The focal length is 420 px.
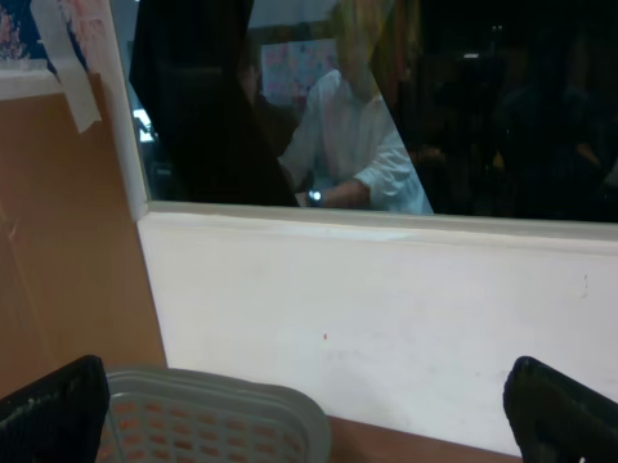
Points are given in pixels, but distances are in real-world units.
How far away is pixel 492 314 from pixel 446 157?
0.233 metres

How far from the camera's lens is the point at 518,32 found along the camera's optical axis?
1.683 ft

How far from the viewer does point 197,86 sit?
26.95 inches

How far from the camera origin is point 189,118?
2.329 ft

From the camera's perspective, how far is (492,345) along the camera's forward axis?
0.613 metres

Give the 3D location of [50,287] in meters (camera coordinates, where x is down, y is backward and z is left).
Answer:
(0.081, -0.596, 0.375)

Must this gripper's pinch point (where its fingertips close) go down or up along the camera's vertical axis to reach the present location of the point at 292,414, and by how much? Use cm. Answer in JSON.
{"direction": "down", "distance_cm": 14.8}

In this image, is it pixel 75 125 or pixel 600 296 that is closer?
pixel 600 296

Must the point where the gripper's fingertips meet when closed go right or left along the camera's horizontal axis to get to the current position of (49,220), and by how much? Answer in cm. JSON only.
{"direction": "left", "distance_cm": 36.9}

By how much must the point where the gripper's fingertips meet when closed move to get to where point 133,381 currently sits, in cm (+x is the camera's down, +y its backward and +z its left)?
(13.4, -36.7, 19.5)

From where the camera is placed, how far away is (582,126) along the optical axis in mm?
524

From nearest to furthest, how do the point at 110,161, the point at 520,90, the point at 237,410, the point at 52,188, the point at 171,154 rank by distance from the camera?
1. the point at 237,410
2. the point at 520,90
3. the point at 52,188
4. the point at 110,161
5. the point at 171,154

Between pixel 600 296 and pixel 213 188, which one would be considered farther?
pixel 213 188

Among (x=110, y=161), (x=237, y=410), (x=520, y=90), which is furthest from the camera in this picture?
(x=110, y=161)

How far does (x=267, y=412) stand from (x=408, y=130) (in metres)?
0.413

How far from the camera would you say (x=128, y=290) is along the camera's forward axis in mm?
744

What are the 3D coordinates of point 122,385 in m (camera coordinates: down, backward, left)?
(0.173, -0.465, 0.210)

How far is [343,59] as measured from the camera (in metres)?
0.593

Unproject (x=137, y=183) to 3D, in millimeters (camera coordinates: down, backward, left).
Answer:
(-87, -751, 312)

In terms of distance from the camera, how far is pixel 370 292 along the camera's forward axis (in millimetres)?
650

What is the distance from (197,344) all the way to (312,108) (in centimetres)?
49.6

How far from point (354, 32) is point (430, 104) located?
144mm

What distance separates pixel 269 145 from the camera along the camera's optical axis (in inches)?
26.64

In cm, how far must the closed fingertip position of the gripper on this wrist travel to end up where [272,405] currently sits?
36.0

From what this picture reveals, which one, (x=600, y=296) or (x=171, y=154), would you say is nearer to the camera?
(x=600, y=296)

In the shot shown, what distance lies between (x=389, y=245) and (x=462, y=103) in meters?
0.217

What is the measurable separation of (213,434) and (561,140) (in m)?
0.553
